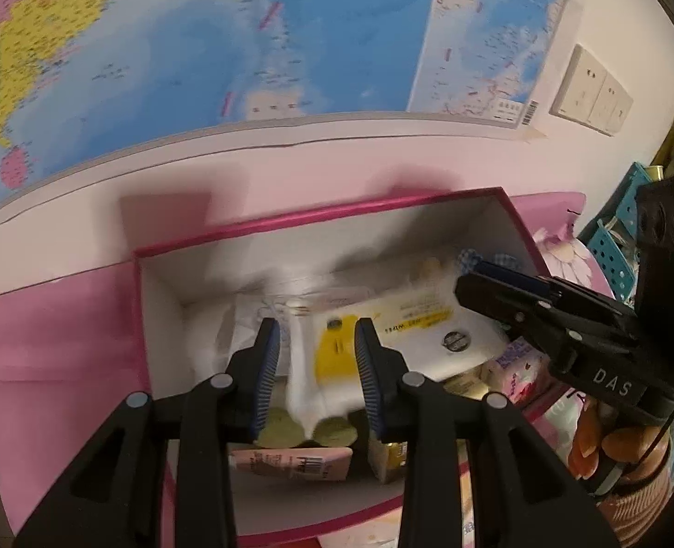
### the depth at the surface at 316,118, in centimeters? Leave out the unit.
15.2

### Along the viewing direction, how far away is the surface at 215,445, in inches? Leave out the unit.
2.0

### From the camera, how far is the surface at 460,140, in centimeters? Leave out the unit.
20.1

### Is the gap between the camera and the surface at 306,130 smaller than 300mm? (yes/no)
Yes.

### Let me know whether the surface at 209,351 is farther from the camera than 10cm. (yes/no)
Yes.

